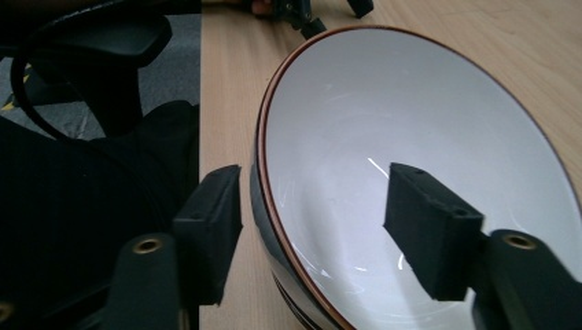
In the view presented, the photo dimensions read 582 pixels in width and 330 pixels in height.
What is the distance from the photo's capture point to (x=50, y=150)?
233 millimetres

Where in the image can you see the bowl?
(427, 124)

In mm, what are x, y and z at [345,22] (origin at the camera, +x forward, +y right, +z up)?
(361, 66, 172)

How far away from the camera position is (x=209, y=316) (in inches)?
7.05

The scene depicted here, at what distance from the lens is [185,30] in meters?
1.383

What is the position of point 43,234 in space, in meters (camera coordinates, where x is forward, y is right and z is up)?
(0.192, -0.160, -0.045)

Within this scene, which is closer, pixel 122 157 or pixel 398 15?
pixel 122 157

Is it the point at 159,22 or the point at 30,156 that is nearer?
the point at 30,156

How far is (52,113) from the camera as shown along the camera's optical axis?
103.0 cm

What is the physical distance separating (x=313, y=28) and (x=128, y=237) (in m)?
0.248

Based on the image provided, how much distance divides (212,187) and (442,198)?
6.1cm

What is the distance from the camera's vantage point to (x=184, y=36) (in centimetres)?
135.9

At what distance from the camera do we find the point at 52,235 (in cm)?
19.6

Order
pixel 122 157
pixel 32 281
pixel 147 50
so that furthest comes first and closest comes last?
pixel 147 50, pixel 122 157, pixel 32 281

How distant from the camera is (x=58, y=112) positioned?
1.032 metres

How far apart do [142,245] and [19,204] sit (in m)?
0.187

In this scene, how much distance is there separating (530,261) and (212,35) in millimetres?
362

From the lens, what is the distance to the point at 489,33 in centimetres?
33.9
